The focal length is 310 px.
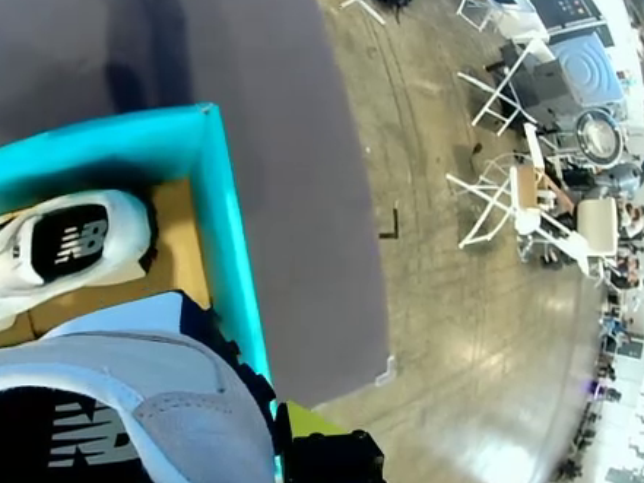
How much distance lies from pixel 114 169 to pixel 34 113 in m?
0.17

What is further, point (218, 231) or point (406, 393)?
point (406, 393)

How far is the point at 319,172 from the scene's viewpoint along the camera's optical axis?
1.287 feet

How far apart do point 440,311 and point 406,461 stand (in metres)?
1.01

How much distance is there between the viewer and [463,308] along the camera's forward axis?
1.79 m

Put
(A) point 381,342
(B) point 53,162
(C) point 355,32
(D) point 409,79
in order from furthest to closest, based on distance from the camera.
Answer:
(D) point 409,79 > (C) point 355,32 > (A) point 381,342 > (B) point 53,162

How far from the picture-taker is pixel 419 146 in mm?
1638

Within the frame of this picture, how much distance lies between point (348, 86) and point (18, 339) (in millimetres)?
1583

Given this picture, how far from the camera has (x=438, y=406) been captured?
5.587 ft

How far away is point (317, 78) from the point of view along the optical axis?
40.4 centimetres

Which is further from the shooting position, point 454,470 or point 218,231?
point 454,470

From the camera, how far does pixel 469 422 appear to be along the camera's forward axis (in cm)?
192.8

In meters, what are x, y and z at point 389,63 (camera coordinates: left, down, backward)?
(-0.440, -1.060, -1.595)

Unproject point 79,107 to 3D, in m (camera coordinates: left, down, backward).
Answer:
(0.262, -0.170, -0.249)

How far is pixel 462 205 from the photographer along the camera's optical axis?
180.4 cm

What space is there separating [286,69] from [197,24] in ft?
0.46

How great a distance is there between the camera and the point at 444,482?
72.82 inches

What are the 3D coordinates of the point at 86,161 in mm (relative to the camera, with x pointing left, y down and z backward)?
(182, -73, -189)

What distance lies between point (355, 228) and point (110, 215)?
12.07 inches

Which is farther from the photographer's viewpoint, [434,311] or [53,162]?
[434,311]

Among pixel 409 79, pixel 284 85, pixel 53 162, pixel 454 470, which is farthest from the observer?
pixel 454 470

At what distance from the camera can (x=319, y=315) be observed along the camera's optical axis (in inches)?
15.06

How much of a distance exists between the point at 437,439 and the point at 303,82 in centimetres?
222.8
